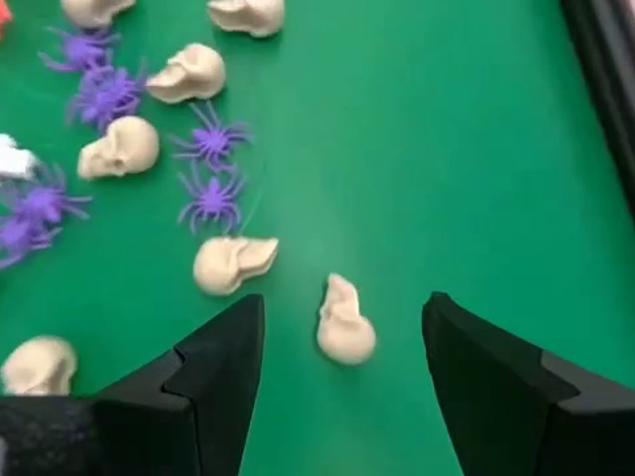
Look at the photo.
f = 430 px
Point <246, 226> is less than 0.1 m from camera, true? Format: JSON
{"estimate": false}
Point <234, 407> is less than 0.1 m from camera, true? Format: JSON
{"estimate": true}
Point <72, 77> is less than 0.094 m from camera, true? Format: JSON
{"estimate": false}
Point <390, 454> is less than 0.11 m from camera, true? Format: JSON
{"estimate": false}
